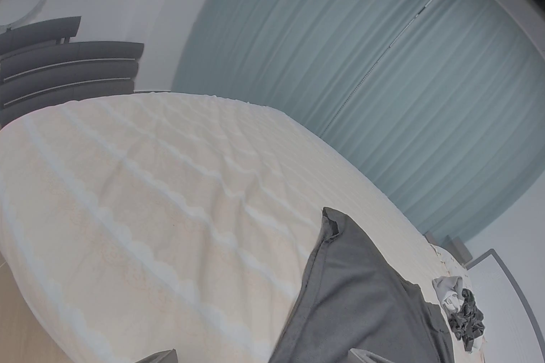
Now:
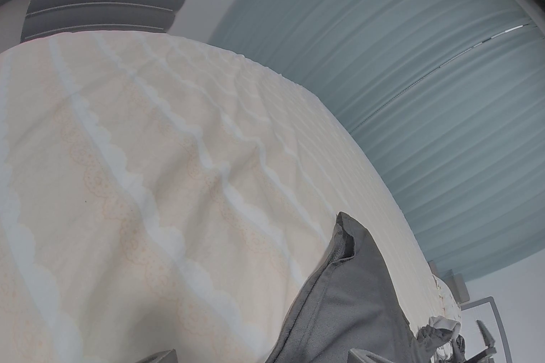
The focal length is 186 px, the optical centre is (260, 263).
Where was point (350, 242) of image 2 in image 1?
[334, 225]
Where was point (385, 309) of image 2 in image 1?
[378, 270]
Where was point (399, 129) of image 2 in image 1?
[364, 120]
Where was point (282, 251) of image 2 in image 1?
[289, 238]
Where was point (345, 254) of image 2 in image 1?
[333, 234]
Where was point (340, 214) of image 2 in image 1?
[324, 208]
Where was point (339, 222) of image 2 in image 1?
[324, 214]
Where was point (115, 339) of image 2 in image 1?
[215, 291]
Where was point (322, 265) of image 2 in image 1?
[318, 243]
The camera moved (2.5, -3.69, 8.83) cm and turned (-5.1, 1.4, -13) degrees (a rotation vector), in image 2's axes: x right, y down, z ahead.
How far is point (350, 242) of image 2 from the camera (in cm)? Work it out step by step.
Match in image 1: (334, 225)
Lens distortion: too large to triangulate
Depth ≈ 24.8 cm
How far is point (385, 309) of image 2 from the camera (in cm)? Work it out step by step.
Match in image 1: (378, 270)
Lens distortion: too large to triangulate
Depth ≈ 26.2 cm
